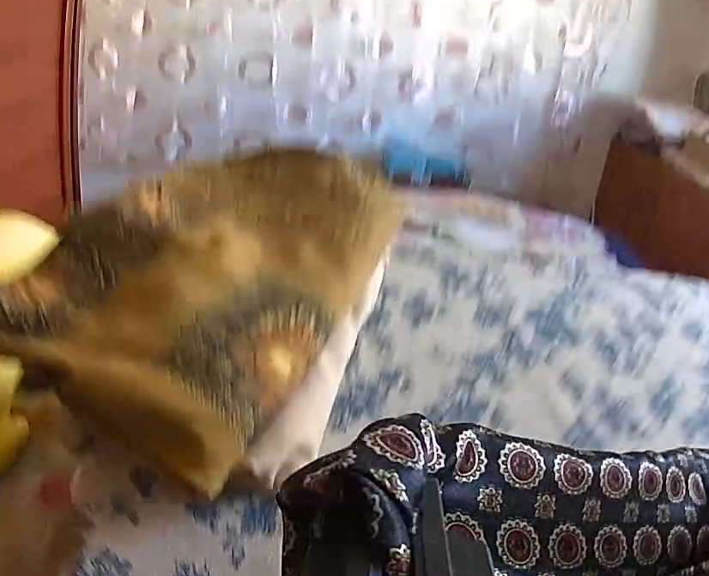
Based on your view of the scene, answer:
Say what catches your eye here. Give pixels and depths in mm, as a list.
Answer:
- patterned navy garment [627, 485]: 145 mm

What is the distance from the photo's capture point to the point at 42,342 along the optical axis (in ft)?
0.693

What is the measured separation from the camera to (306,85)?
1892mm

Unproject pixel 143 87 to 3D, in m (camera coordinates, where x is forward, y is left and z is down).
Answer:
(1.797, 0.796, -0.772)

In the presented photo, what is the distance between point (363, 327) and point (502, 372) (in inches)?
3.82

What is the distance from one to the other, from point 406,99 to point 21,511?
6.178ft

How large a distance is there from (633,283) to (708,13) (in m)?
2.242

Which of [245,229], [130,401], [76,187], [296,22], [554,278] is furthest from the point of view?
[296,22]

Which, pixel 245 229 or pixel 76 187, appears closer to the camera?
pixel 245 229

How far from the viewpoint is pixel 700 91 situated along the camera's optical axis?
188.5 cm

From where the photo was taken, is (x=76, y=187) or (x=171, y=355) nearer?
(x=171, y=355)

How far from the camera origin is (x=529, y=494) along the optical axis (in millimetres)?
135

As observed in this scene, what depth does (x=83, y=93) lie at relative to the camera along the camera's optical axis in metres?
1.761

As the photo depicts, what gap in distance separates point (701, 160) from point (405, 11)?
1221 millimetres

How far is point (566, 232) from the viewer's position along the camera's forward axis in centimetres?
147.2

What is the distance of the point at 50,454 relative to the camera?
0.485 meters

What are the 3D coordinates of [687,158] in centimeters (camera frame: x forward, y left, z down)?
(167.7, -122.6, -53.5)

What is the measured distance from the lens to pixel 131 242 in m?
0.271
